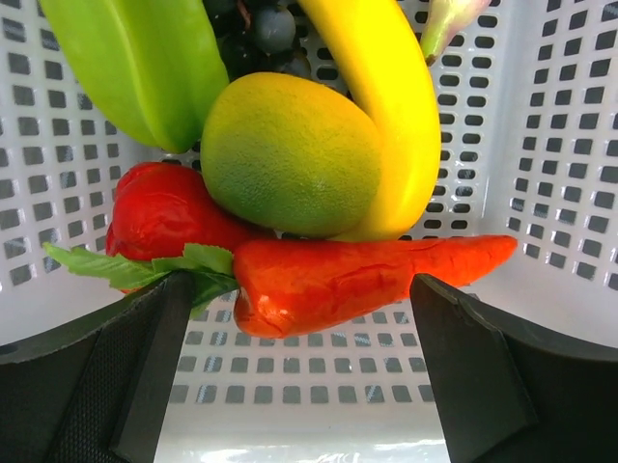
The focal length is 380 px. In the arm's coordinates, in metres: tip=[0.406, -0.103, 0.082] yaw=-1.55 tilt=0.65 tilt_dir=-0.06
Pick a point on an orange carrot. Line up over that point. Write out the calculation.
Orange carrot: pixel (303, 286)
Spot straight below the gripper: (301, 279)
Error right in the image ≈ 0.000 m
Error up in the image ≈ 0.001 m
Image right, in the arm's axes = (cos(yaw), sin(yaw)) = (cos(-1.55), sin(-1.55)) = (0.021, -1.000)
Image up, in the arm's axes = (-sin(yaw), cos(yaw)) = (1.000, 0.021)
Move = error right · image right + error up · image up = 0.000 · (0.021, -1.000) + 0.001 · (1.000, 0.021) = (0.001, 0.000) m
Target = tip + move = (0.406, -0.103) + (0.001, 0.000) = (0.407, -0.103) m
Distance to move = √(0.001² + 0.000²) = 0.001 m
Lined up to begin with (within 0.02 m)? 0.001 < 0.02, so yes
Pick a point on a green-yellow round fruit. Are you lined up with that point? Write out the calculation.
Green-yellow round fruit: pixel (291, 149)
Spot straight below the gripper: (301, 279)
Error right in the image ≈ -0.004 m
Error up in the image ≈ 0.050 m
Image right, in the arm's axes = (cos(yaw), sin(yaw)) = (cos(-1.55), sin(-1.55)) = (0.021, -1.000)
Image up, in the arm's axes = (-sin(yaw), cos(yaw)) = (1.000, 0.021)
Move = error right · image right + error up · image up = -0.004 · (0.021, -1.000) + 0.050 · (1.000, 0.021) = (0.050, 0.005) m
Target = tip + move = (0.406, -0.103) + (0.050, 0.005) = (0.456, -0.098) m
Distance to move = √(0.050² + 0.005²) = 0.050 m
Lined up (within 0.02 m)? 0.050 ≥ 0.02, so no
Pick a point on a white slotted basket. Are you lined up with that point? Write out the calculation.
White slotted basket: pixel (526, 82)
Spot straight below the gripper: (301, 279)
Error right in the image ≈ 0.113 m
Error up in the image ≈ 0.082 m
Image right, in the arm's axes = (cos(yaw), sin(yaw)) = (cos(-1.55), sin(-1.55)) = (0.021, -1.000)
Image up, in the arm's axes = (-sin(yaw), cos(yaw)) = (1.000, 0.021)
Move = error right · image right + error up · image up = 0.113 · (0.021, -1.000) + 0.082 · (1.000, 0.021) = (0.084, -0.111) m
Target = tip + move = (0.406, -0.103) + (0.084, -0.111) = (0.490, -0.214) m
Distance to move = √(0.084² + (-0.111)²) = 0.139 m
Lined up (within 0.02 m)? 0.139 ≥ 0.02, so no
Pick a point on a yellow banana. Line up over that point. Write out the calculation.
Yellow banana: pixel (368, 34)
Spot straight below the gripper: (301, 279)
Error right in the image ≈ 0.028 m
Error up in the image ≈ 0.095 m
Image right, in the arm's axes = (cos(yaw), sin(yaw)) = (cos(-1.55), sin(-1.55)) = (0.021, -1.000)
Image up, in the arm's axes = (-sin(yaw), cos(yaw)) = (1.000, 0.021)
Move = error right · image right + error up · image up = 0.028 · (0.021, -1.000) + 0.095 · (1.000, 0.021) = (0.096, -0.026) m
Target = tip + move = (0.406, -0.103) + (0.096, -0.026) = (0.502, -0.129) m
Distance to move = √(0.096² + (-0.026)²) = 0.099 m
Lined up to begin with (within 0.02 m)? 0.099 ≥ 0.02, so no
